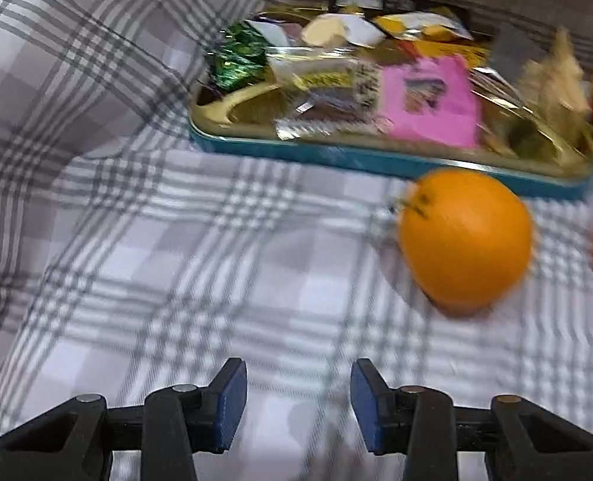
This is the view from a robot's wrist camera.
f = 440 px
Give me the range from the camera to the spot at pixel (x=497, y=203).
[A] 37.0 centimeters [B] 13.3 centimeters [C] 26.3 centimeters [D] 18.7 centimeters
[D] 18.7 centimeters
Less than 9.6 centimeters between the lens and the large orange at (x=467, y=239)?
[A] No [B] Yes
[A] No
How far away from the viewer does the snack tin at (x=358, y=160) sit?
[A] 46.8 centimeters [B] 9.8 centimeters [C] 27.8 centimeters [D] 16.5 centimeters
[C] 27.8 centimeters
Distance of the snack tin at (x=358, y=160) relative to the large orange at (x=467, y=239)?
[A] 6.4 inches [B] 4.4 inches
[B] 4.4 inches
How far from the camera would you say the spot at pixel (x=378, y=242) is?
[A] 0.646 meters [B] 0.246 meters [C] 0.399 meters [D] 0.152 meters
[B] 0.246 meters
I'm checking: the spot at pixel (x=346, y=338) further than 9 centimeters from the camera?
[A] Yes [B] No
[A] Yes
